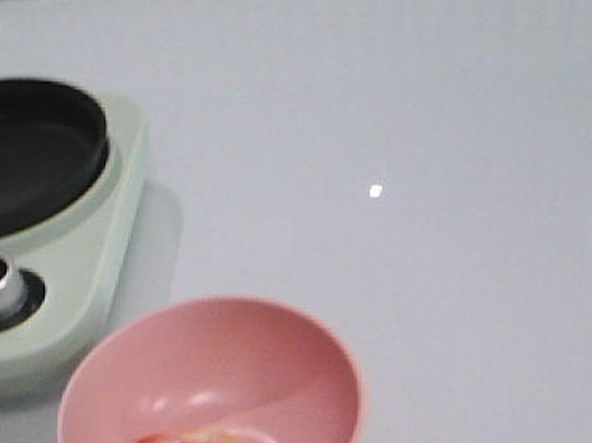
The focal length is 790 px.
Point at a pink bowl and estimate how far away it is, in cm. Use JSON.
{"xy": [250, 370], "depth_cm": 39.2}
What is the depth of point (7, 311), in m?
0.385
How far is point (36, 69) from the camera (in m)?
0.709
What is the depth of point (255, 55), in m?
0.689
